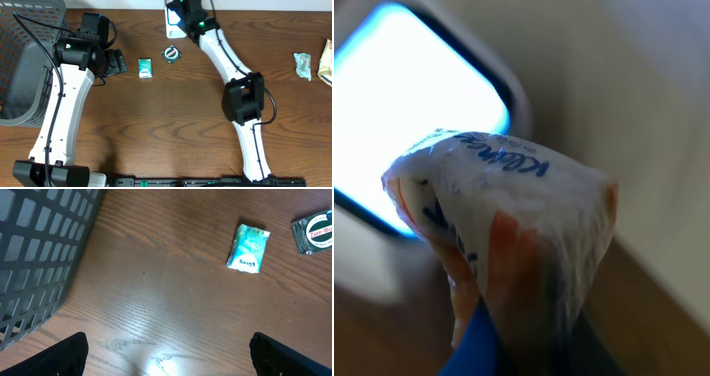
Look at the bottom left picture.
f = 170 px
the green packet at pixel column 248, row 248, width 5.3cm
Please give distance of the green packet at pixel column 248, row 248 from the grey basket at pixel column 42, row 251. 29.7cm
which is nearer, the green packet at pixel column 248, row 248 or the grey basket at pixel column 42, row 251 the grey basket
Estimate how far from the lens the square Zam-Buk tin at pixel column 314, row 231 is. 28.5cm
